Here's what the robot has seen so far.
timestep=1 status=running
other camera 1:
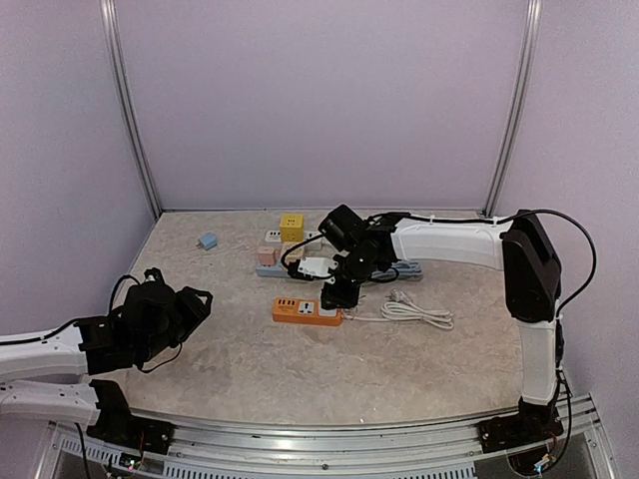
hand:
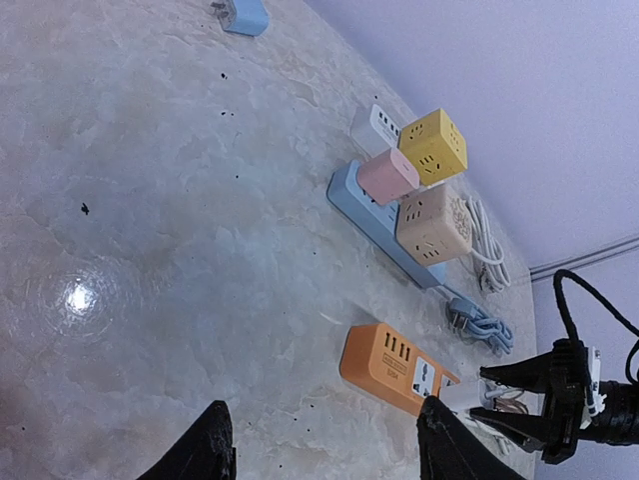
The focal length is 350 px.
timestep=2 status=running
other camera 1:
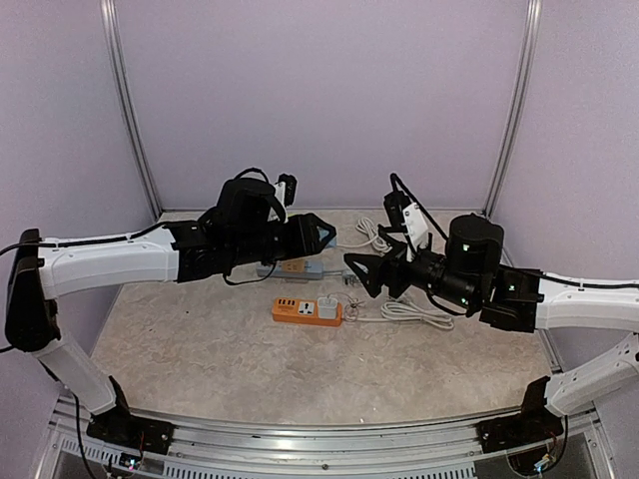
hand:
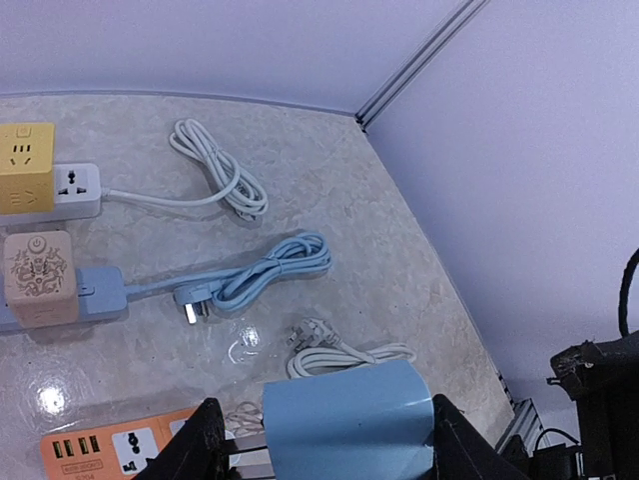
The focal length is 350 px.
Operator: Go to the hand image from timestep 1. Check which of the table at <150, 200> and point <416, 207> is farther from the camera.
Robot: point <416, 207>
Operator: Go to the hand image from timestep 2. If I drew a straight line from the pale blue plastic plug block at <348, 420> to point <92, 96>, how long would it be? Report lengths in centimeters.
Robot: 50.3 centimetres
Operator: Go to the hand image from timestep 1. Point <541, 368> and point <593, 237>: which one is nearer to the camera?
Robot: point <541, 368>
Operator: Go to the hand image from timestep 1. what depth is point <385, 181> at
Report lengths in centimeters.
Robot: 30.7 centimetres
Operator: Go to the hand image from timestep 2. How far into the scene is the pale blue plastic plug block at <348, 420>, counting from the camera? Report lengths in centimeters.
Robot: 7.6 centimetres
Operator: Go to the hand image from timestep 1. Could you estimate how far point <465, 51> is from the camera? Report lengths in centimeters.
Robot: 47.0 centimetres
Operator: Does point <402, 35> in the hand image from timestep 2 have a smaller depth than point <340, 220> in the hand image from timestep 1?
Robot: nope
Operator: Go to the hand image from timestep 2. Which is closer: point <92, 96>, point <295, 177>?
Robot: point <92, 96>
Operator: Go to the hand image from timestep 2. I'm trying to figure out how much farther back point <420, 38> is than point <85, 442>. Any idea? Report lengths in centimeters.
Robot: 43.6 centimetres
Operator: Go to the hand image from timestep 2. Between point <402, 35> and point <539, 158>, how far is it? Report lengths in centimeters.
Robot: 35.2 centimetres
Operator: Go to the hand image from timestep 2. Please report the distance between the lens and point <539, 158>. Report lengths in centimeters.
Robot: 54.5 centimetres
